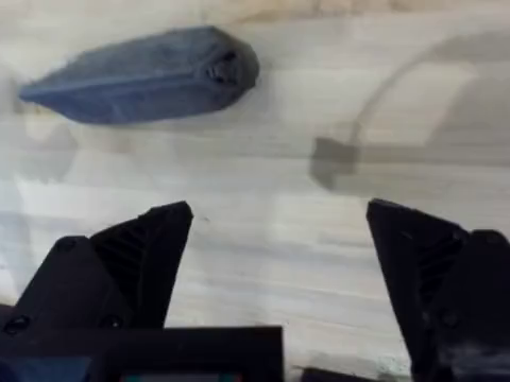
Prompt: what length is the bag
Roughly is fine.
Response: approximately 24 cm

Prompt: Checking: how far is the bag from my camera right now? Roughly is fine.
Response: approximately 35 cm

